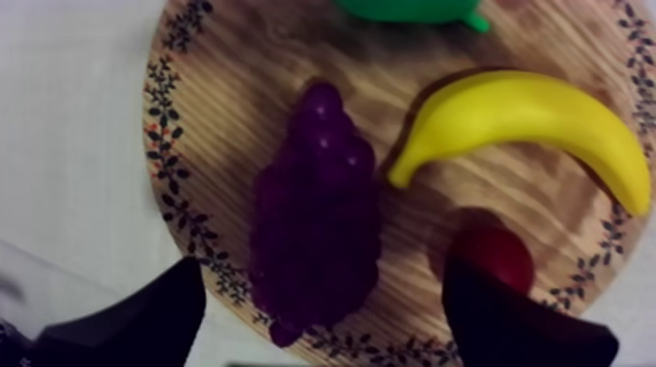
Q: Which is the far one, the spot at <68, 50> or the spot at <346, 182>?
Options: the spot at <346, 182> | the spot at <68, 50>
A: the spot at <68, 50>
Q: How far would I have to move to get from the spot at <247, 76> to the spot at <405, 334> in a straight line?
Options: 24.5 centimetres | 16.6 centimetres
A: 16.6 centimetres
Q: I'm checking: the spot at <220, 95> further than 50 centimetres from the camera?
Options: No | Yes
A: No
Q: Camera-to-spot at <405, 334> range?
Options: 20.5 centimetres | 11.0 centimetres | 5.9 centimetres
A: 20.5 centimetres
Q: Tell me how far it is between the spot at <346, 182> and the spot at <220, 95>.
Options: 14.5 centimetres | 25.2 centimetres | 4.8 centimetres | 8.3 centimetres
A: 8.3 centimetres
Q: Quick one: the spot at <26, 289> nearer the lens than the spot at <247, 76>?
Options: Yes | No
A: No
